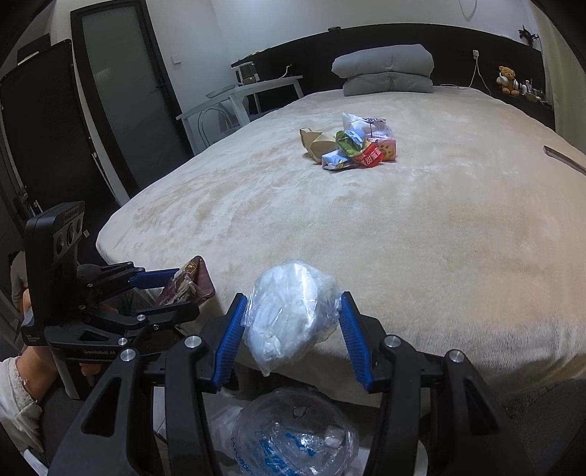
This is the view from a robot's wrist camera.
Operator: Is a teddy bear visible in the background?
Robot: Yes, at the upper right.
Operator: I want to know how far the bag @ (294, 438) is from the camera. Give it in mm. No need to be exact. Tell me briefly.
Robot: I'd say 388 millimeters.
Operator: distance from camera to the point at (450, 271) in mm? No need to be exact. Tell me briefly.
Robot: Estimated at 154 millimeters.
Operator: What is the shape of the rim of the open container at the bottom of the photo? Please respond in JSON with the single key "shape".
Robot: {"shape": "round"}
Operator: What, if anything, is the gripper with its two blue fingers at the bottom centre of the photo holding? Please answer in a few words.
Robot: A crumpled, whitish plastic wrapper.
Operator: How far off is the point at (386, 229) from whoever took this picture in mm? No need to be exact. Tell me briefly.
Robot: Around 203 millimeters.
